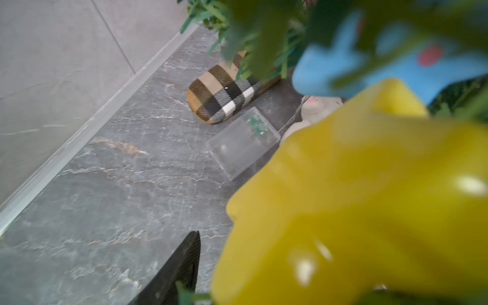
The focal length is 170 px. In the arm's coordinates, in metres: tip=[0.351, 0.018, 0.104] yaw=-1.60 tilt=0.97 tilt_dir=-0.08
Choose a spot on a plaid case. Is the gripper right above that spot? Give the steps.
Plaid case: pixel (219, 94)
Spot straight below the gripper: (236, 243)
Error right in the picture: about -0.025 m
Error up in the picture: about 0.150 m
Picture right, in the arm's axes = (cos(yaw), sin(yaw)) = (cos(-1.60), sin(-1.60)) = (-0.029, -1.000)
Picture up, in the arm's axes = (-sin(yaw), cos(yaw)) = (1.000, -0.029)
Move = error right * picture right + error up * picture up = -0.025 * (-0.029, -1.000) + 0.150 * (1.000, -0.029) = (0.151, 0.021) m
New position = tip + move = (0.351, 0.018) + (0.151, 0.021) = (0.502, 0.039) m
Length of the move = sqrt(0.151^2 + 0.021^2) = 0.152 m
Lined up (within 0.02 m)? 0.152 >= 0.02, so no
